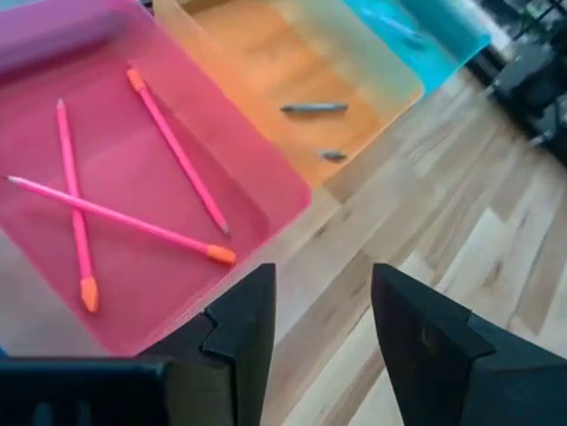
Operator: Give me the range from the camera to the spot at (261, 175).
Robot: 0.346 m
Operator: Distance from camera: which is greater, the spot at (149, 47) or the spot at (397, 281)?
Robot: The spot at (149, 47)
Operator: The spot at (53, 212) vs the spot at (375, 352), which is nearer the lens?
Robot: The spot at (53, 212)
Operator: how far away is the spot at (410, 402) from the camera in this shot
Robot: 0.080 m
Operator: Find the distance between the spot at (331, 249) and the camera.
Robot: 0.373 m
Operator: For the log: distance between the spot at (410, 402) and the spot at (53, 212)?
Robot: 0.302 m
